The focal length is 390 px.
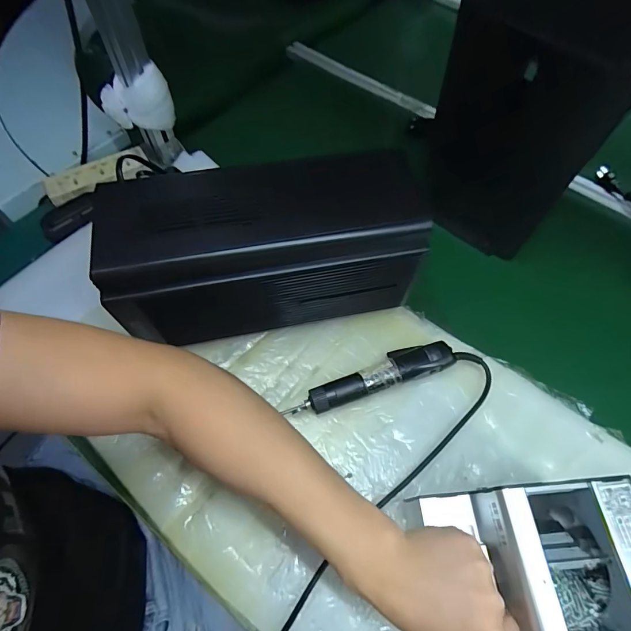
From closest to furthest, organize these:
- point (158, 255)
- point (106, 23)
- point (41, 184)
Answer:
point (158, 255), point (106, 23), point (41, 184)

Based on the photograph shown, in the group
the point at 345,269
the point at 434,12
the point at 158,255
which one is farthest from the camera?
the point at 434,12

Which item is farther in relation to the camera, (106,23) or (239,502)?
(106,23)

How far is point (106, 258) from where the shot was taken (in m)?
0.39

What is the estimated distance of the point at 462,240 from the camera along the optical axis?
65.5cm

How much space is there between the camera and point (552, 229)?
25.14 inches

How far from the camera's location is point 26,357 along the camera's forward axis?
263 mm

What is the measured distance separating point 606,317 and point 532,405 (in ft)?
0.82

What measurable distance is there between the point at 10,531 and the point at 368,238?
14.62 inches

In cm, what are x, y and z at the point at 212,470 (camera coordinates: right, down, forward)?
(-8.2, 12.3, 31.3)

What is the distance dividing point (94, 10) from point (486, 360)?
722 millimetres

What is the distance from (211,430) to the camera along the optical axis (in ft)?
1.01

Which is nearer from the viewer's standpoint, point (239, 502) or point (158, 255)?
point (158, 255)

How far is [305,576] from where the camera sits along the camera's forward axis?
16.81 inches

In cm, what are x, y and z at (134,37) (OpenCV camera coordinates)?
(-27.1, -41.7, 58.7)

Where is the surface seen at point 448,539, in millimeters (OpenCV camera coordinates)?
(108, 183, 320)

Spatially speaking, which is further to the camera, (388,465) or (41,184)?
(41,184)

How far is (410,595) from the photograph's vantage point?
291mm

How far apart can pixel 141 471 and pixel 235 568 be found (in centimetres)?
15.6

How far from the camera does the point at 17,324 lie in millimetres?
274

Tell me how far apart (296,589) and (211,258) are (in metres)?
0.36

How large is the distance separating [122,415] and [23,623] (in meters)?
0.13

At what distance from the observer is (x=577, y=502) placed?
36.6 cm
